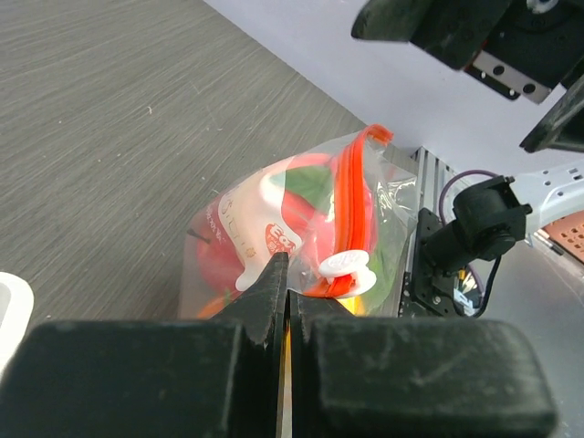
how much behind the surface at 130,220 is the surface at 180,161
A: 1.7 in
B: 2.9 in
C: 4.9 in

B

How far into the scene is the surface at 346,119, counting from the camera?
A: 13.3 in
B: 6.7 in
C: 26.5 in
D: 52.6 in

C

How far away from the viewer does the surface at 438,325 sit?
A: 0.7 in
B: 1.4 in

B

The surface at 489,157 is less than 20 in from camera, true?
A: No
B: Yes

A

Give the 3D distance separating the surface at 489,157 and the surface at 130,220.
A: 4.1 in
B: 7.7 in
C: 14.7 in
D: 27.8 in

D

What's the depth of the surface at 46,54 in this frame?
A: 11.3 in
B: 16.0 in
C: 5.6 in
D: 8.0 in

B

